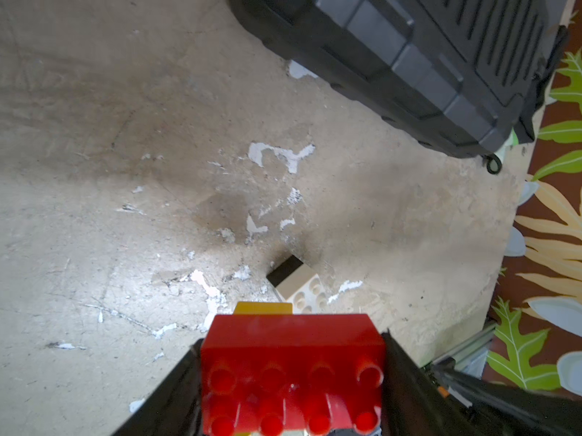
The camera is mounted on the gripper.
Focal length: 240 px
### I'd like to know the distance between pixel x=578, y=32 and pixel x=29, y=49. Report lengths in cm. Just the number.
81.8

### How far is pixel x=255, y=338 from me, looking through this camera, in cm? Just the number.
8.5

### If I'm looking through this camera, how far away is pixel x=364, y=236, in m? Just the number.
0.271

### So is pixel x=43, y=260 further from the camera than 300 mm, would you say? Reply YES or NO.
NO

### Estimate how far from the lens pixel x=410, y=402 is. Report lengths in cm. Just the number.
7.0

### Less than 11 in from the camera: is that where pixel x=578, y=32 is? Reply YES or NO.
NO

